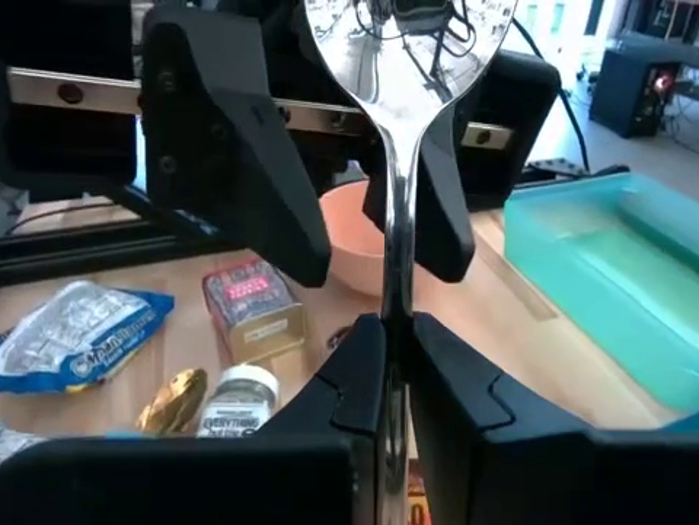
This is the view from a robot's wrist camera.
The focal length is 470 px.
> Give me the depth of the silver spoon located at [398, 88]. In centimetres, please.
The camera is 10.9cm from the silver spoon located at [398, 88].
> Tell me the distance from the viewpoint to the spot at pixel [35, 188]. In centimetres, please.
14.4cm from the camera.
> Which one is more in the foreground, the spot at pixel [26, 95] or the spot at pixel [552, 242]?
The spot at pixel [26, 95] sits closer.
